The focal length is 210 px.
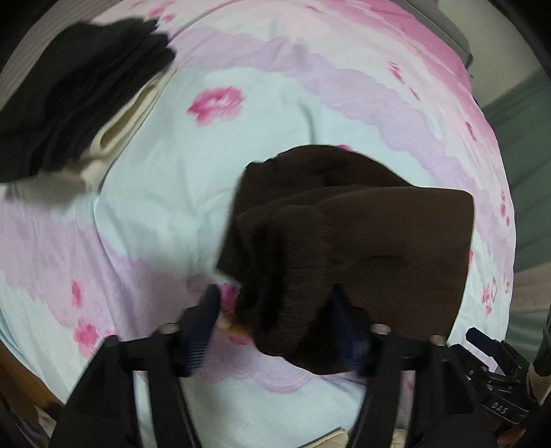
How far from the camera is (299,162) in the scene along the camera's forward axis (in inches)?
7.12

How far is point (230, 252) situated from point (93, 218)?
0.179 meters

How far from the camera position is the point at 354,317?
0.080 metres

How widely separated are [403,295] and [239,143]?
0.659 ft

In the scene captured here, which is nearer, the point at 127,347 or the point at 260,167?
the point at 127,347

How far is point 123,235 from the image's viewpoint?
0.620 ft

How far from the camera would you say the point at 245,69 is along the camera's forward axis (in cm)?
22.7

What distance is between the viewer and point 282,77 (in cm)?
23.4

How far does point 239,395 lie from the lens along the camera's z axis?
0.580 feet

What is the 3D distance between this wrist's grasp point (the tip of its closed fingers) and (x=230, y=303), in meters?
0.087

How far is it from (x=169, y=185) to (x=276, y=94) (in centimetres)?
17.2

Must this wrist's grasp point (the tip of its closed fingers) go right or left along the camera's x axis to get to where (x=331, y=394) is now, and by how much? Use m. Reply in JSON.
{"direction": "right", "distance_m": 0.071}

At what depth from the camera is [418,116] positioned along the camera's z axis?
11.19 inches

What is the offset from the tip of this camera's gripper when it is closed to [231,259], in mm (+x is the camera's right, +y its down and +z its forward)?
(-33, -14, 43)

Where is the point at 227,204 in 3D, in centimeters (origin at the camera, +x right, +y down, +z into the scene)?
(-4.2, -2.8, 19.7)

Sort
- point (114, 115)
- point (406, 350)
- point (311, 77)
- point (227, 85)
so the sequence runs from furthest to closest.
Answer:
point (311, 77) > point (227, 85) > point (114, 115) > point (406, 350)

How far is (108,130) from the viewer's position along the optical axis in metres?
0.167

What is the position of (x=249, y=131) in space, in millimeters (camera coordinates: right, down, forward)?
(-24, -113, 212)

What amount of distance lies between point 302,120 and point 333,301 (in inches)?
8.71

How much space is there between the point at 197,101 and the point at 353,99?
0.730ft

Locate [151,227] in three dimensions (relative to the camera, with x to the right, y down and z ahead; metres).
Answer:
(-0.120, -0.007, 0.188)

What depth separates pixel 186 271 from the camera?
187 millimetres

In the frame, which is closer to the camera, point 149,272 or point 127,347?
point 127,347

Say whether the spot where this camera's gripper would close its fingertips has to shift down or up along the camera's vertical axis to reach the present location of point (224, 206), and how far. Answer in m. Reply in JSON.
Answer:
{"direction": "up", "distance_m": 0.061}

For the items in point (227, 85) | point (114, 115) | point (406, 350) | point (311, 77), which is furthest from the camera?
point (311, 77)

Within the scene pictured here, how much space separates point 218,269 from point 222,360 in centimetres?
9.8

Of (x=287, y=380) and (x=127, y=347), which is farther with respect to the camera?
(x=287, y=380)
